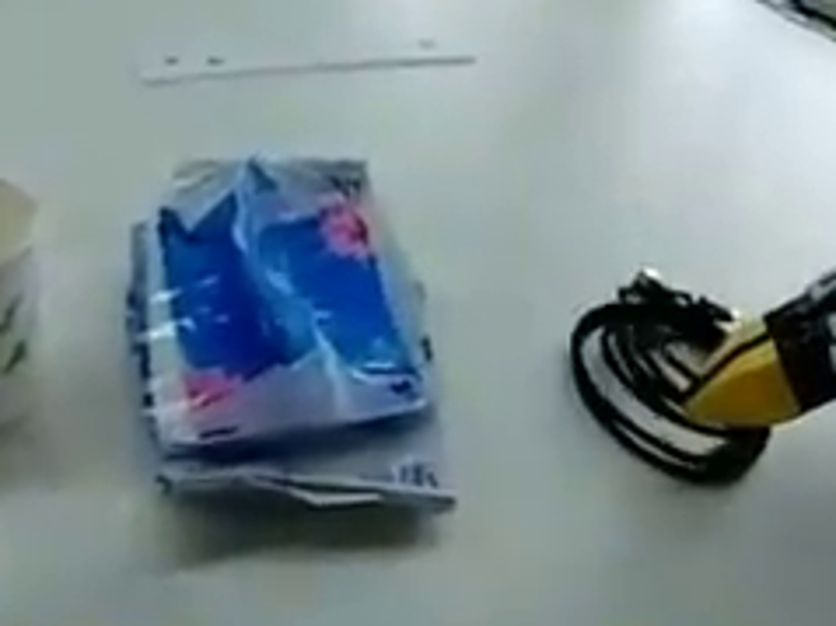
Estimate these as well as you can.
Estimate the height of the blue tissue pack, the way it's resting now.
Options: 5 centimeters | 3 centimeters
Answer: 5 centimeters
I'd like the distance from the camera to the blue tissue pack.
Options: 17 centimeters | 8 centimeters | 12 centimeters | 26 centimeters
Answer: 26 centimeters
